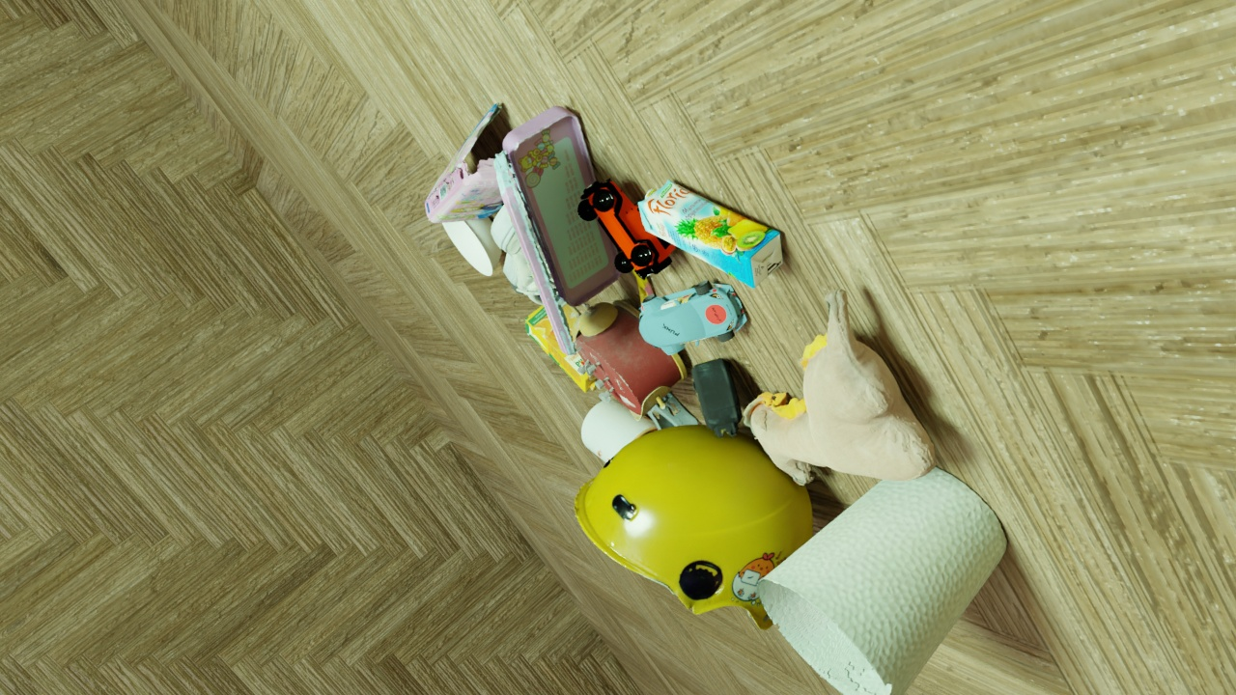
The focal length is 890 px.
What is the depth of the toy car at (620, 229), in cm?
80.1
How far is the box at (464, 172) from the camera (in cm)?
99.6
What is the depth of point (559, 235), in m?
0.81
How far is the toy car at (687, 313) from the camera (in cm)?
80.5
